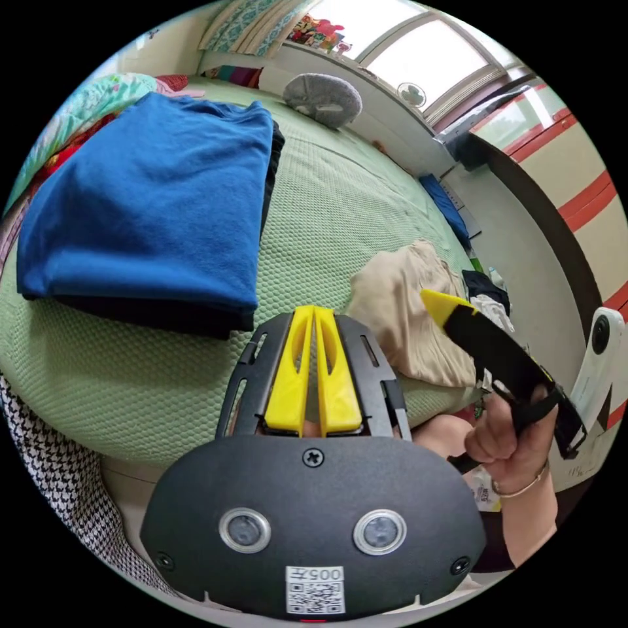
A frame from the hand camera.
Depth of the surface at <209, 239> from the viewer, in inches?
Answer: 4.6
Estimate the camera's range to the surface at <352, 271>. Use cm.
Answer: 27.4
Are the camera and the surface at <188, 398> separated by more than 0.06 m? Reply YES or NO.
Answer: YES
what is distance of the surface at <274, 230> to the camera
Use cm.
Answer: 22.0
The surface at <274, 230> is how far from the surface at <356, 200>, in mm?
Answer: 251
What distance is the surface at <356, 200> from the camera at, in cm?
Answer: 35.9
